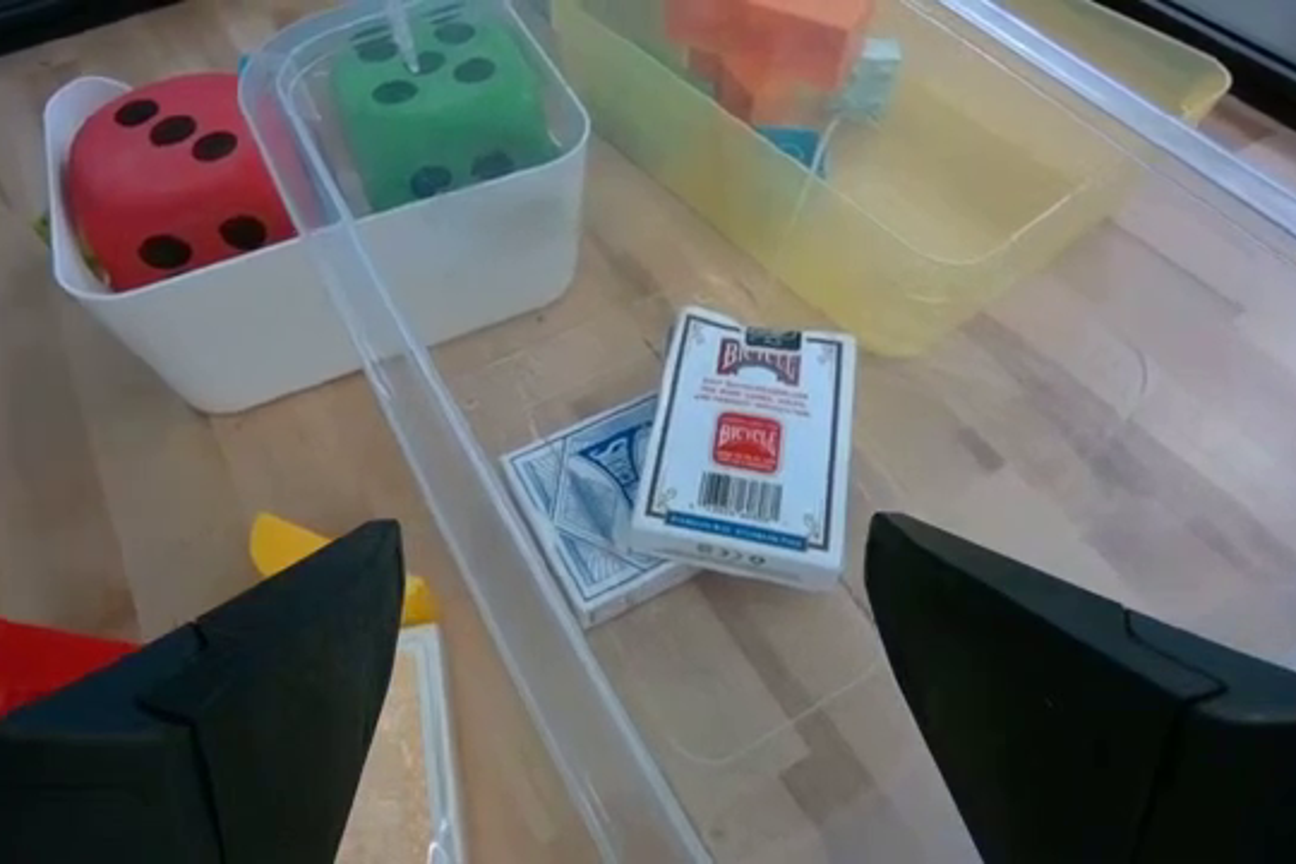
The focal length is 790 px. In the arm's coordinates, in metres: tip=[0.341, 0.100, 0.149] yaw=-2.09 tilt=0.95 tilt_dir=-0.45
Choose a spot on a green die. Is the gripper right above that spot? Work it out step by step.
Green die: pixel (447, 130)
Spot straight below the gripper: (665, 772)
Gap right in the picture ≈ -0.070 m
Gap up in the picture ≈ 0.218 m
Picture right, in the arm's axes = (cos(yaw), sin(yaw)) = (cos(-2.09), sin(-2.09)) = (-0.496, -0.868)
Picture up, in the arm's axes = (-sin(yaw), cos(yaw)) = (0.868, -0.496)
Move = gap right × picture right + gap up × picture up = -0.070 × (-0.496, -0.868) + 0.218 × (0.868, -0.496) = (0.224, -0.047) m
Target = tip + move = (0.341, 0.100) + (0.224, -0.047) = (0.565, 0.053) m
Length of the move = √(0.224² + (-0.047)²) = 0.229 m
Lined up (within 0.02 m)? 0.229 ≥ 0.02, so no
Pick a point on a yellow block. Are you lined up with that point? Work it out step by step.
Yellow block: pixel (282, 543)
Spot straight below the gripper: (665, 772)
Gap right in the picture ≈ -0.122 m
Gap up in the picture ≈ 0.066 m
Picture right, in the arm's axes = (cos(yaw), sin(yaw)) = (cos(-2.09), sin(-2.09)) = (-0.496, -0.868)
Picture up, in the arm's axes = (-sin(yaw), cos(yaw)) = (0.868, -0.496)
Move = gap right × picture right + gap up × picture up = -0.122 × (-0.496, -0.868) + 0.066 × (0.868, -0.496) = (0.118, 0.073) m
Target = tip + move = (0.341, 0.100) + (0.118, 0.073) = (0.459, 0.173) m
Length of the move = √(0.118² + 0.073²) = 0.139 m
Lined up (within 0.02 m)? 0.139 ≥ 0.02, so no
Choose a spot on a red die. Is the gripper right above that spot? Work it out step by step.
Red die: pixel (176, 205)
Spot straight below the gripper: (665, 772)
Gap right in the picture ≈ -0.164 m
Gap up in the picture ≈ 0.178 m
Picture right, in the arm's axes = (cos(yaw), sin(yaw)) = (cos(-2.09), sin(-2.09)) = (-0.496, -0.868)
Picture up, in the arm's axes = (-sin(yaw), cos(yaw)) = (0.868, -0.496)
Move = gap right × picture right + gap up × picture up = -0.164 × (-0.496, -0.868) + 0.178 × (0.868, -0.496) = (0.236, 0.054) m
Target = tip + move = (0.341, 0.100) + (0.236, 0.054) = (0.577, 0.154) m
Length of the move = √(0.236² + 0.054²) = 0.242 m
Lined up (within 0.02 m)? 0.242 ≥ 0.02, so no
